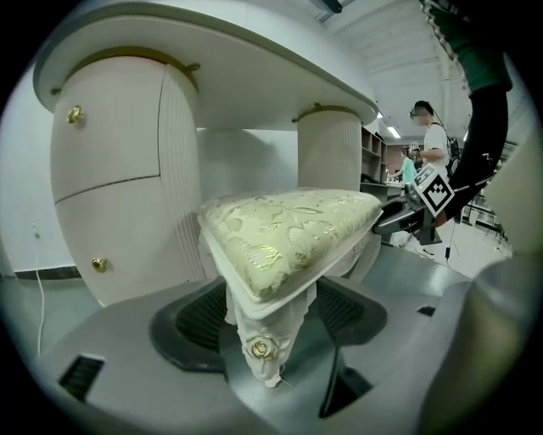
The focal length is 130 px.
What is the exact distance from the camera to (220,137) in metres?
0.596

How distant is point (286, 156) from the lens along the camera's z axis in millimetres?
811

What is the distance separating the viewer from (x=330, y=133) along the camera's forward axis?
0.398m

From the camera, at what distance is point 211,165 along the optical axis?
618mm

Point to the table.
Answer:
[213, 50]

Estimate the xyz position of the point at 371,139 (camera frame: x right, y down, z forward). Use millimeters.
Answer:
(1033, -792, 1018)

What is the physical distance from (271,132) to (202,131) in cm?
40.2

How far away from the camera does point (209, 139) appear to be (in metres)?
0.575

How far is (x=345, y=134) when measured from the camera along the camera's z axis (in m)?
0.384

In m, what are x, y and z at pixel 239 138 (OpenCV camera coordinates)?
(-0.181, -0.431, 0.644)

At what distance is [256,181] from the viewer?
0.762 m

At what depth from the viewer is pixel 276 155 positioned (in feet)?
2.558
